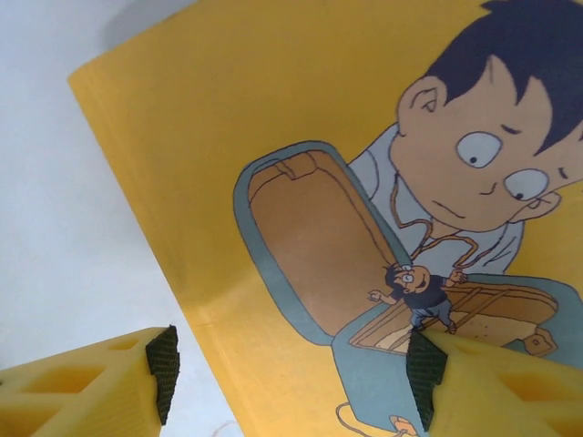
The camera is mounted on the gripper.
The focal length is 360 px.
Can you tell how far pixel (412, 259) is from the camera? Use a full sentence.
The distance between the lens and pixel (412, 259) is 0.089 m.
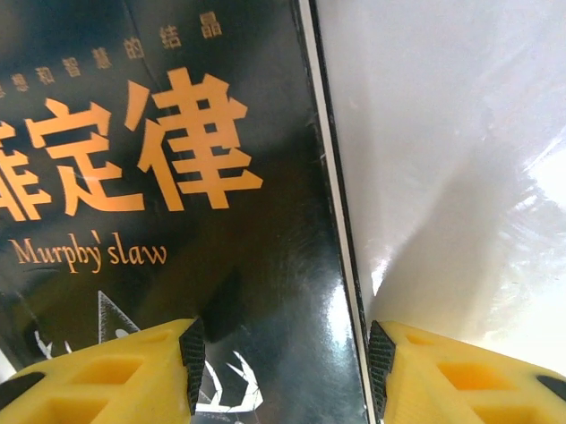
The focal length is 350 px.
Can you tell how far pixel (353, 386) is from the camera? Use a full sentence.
The distance between the lens and pixel (353, 386) is 0.095 m.
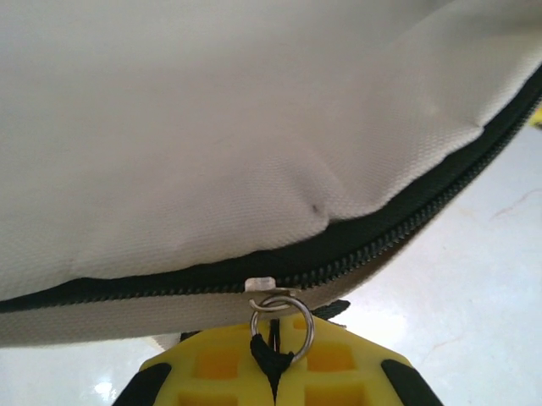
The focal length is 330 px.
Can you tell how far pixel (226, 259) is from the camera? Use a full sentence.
The distance between the lens and pixel (226, 259) is 0.076 m.
